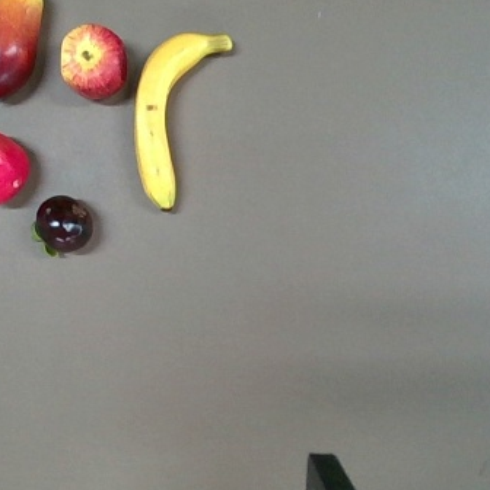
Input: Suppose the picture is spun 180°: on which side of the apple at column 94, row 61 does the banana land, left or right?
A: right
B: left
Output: B: left
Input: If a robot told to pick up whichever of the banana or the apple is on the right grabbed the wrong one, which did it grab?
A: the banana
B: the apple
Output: B: the apple
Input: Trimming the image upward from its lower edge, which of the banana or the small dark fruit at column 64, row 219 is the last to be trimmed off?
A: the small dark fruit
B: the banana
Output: B: the banana
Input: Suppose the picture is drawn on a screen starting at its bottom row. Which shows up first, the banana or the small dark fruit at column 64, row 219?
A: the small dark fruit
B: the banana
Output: A: the small dark fruit
